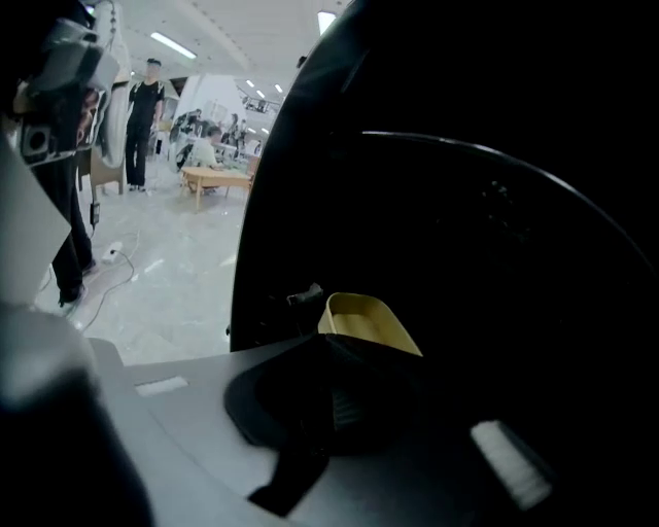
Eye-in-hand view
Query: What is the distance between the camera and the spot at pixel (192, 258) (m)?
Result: 1.014m
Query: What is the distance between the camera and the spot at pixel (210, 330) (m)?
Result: 0.693m
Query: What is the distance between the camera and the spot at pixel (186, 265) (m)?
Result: 0.945m
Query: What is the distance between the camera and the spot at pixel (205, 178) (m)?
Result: 1.490m
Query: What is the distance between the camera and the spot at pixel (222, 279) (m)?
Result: 1.025m
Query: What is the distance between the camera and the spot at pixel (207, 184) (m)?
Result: 1.596m
